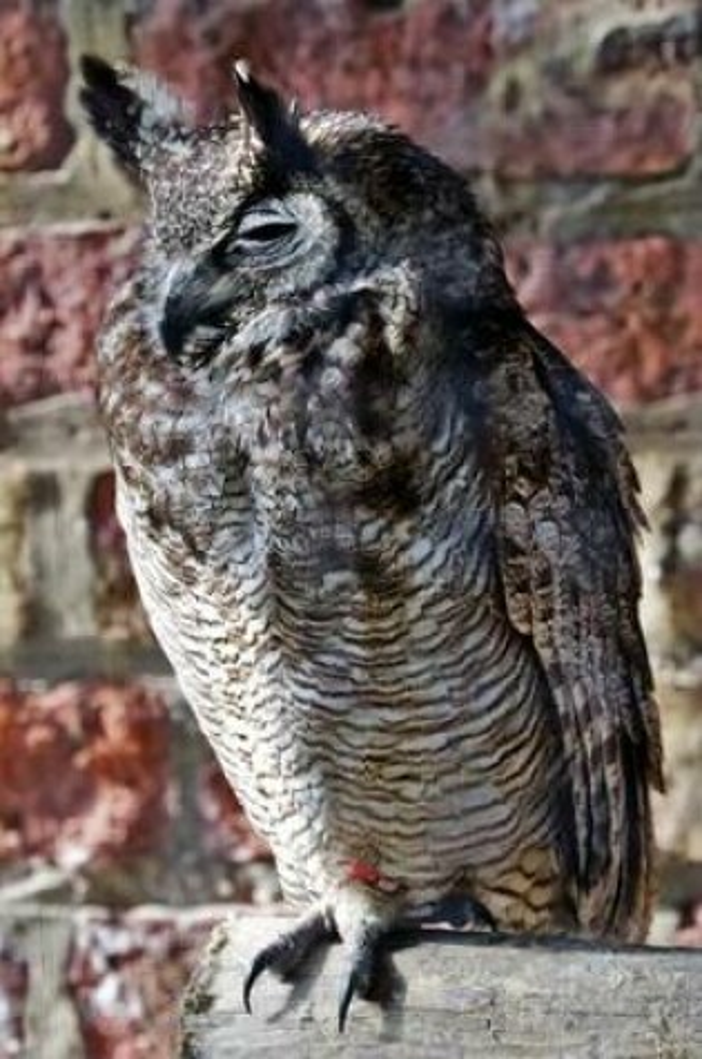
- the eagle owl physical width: 0.8 feet
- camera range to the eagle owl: 6.6 feet
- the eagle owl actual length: 1.4 feet
